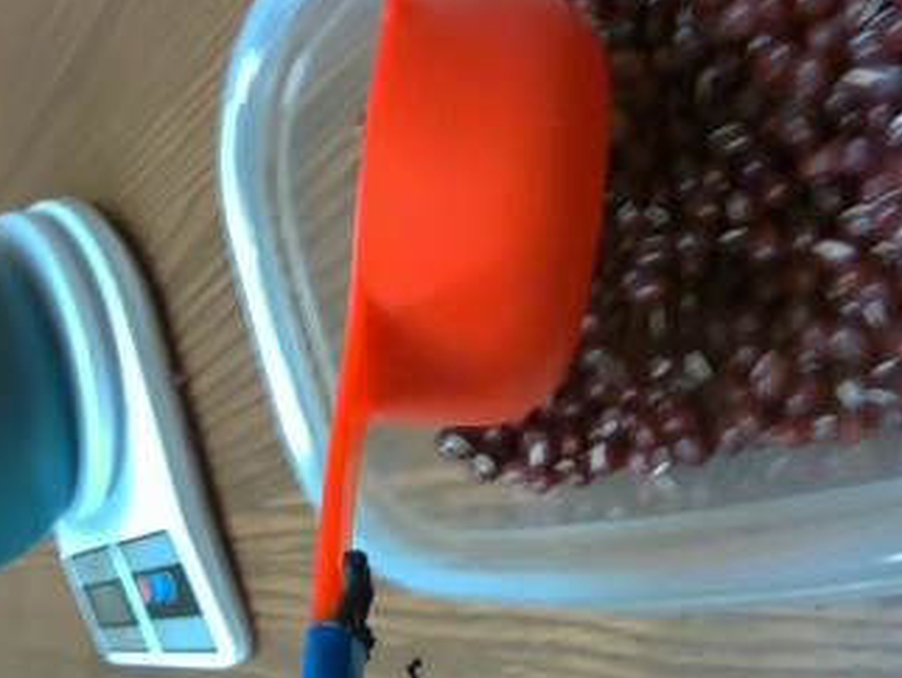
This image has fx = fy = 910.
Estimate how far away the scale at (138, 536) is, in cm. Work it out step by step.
Real size ≈ 21.4 cm
Edges: (39, 202), (176, 664)
Size in pixels = sqrt((176 - 39)^2 + (664 - 202)^2) = 482 px
Depth = focal length * real size / size in pixels = 910 * 21.4 / 482 = 40.4 cm
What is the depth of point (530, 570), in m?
0.149
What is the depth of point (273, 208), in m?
0.182
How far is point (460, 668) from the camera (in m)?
0.275
